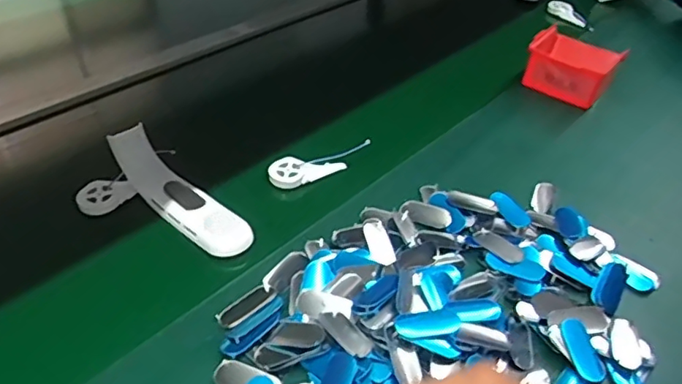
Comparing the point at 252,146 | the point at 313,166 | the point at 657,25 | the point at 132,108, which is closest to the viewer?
the point at 313,166

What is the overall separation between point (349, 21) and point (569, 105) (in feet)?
4.115

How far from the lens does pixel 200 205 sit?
1.994 feet

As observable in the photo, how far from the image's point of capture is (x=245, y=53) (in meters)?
2.068

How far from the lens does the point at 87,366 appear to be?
71.6 centimetres

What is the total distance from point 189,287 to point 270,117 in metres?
1.527

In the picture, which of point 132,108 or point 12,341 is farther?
point 132,108

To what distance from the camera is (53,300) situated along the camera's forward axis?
0.711m

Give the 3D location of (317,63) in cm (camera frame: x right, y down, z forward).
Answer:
(-8.5, -47.2, 204.5)

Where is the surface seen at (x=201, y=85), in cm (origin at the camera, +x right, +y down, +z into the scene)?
(-53.7, -41.0, 218.1)

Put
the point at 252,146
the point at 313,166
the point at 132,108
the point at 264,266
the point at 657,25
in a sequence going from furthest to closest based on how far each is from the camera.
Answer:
the point at 252,146 > the point at 132,108 > the point at 657,25 > the point at 313,166 > the point at 264,266

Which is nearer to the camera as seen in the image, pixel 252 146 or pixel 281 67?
pixel 281 67

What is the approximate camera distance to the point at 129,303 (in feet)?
2.446

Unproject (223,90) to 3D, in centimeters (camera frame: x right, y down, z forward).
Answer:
(-45.4, -39.4, 218.2)

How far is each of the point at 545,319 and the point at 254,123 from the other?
190.0cm

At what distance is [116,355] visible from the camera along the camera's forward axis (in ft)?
2.406

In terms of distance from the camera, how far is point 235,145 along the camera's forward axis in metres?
2.345

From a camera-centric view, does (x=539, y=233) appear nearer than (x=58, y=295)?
Yes

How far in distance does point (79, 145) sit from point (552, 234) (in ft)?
5.609

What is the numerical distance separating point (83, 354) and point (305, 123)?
1.571m

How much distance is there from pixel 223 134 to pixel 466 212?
181.3 cm

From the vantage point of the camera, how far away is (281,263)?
22.00 inches

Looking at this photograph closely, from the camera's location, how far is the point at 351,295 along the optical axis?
509 mm
